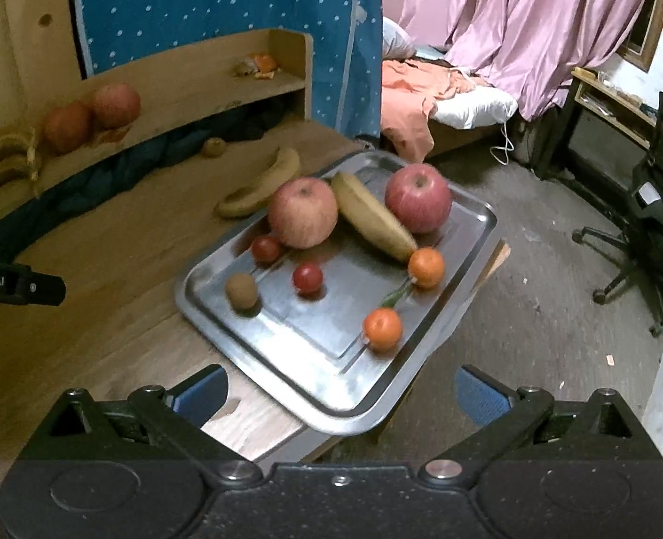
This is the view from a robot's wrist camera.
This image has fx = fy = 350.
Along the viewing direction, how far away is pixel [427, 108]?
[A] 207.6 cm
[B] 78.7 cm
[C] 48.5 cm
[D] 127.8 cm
D

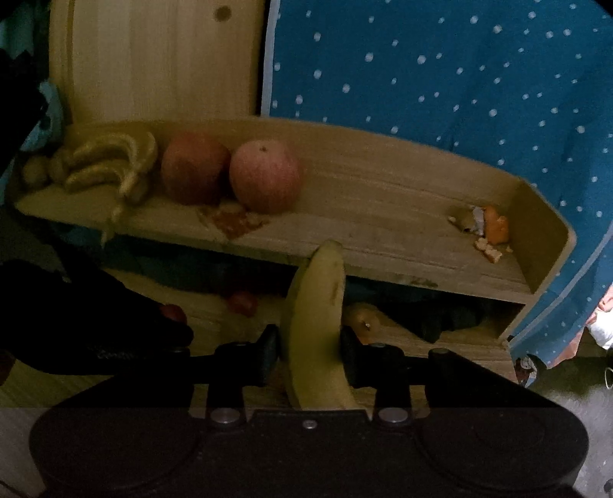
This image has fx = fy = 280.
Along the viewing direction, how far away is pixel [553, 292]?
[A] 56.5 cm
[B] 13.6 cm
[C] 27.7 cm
C

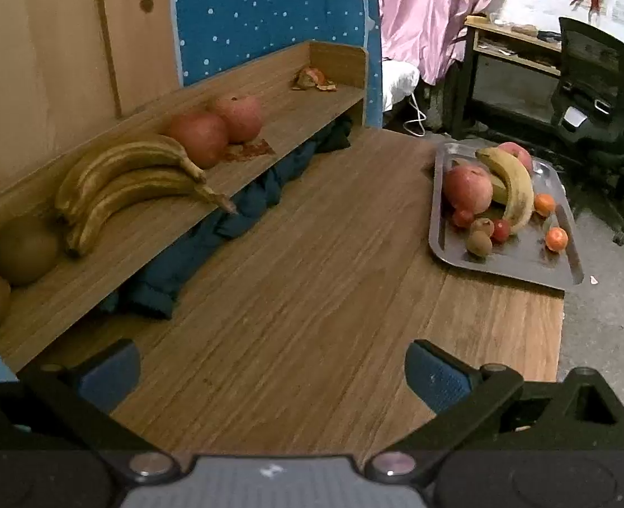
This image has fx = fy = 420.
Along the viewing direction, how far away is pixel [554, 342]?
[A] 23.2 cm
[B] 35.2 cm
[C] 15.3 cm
B

